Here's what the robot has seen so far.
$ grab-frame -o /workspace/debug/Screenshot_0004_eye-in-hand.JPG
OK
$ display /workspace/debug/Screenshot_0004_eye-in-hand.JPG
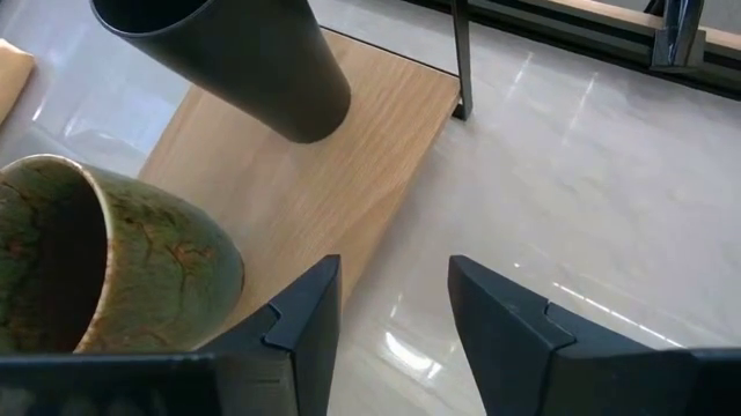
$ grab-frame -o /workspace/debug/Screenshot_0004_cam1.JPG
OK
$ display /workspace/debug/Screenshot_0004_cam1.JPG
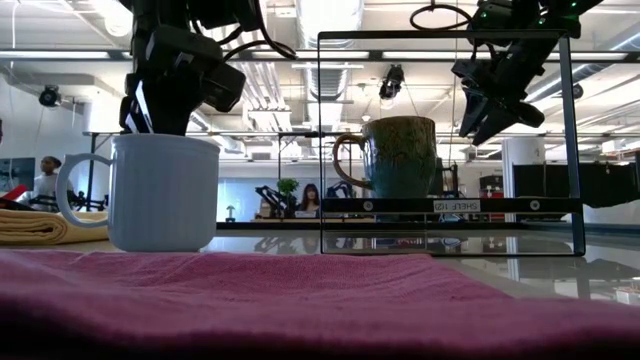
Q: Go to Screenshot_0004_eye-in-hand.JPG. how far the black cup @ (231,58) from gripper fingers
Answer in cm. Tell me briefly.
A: Approximately 11.7 centimeters.
